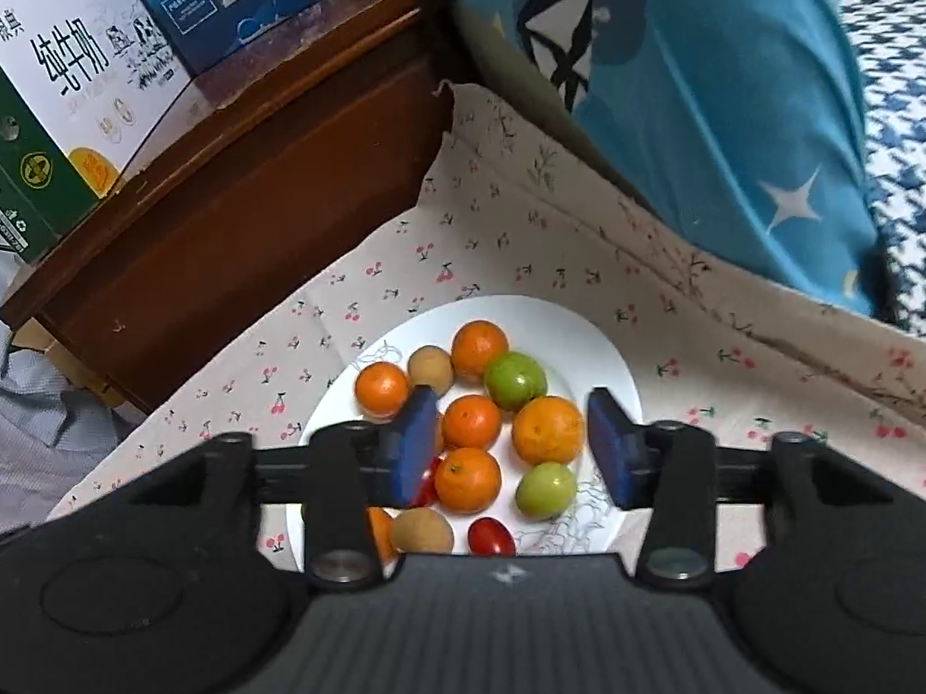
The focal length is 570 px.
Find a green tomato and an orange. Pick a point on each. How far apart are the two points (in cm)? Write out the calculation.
Green tomato: at (547, 487), depth ≈ 23.0 cm
Orange: at (467, 477), depth ≈ 24.9 cm
Offset across the image ≈ 3.6 cm
Depth offset = 24.9 − 23.0 = 1.9 cm
Straight-line distance = √(offset across the image² + depth offset²) = √(3.6² + 1.9²) = 4.1 cm
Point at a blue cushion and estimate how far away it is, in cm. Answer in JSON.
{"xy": [725, 83], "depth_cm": 15.8}
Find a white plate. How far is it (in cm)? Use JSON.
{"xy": [573, 350], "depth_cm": 29.6}
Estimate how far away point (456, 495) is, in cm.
24.8
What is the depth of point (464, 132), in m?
0.421
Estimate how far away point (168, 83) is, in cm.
54.0
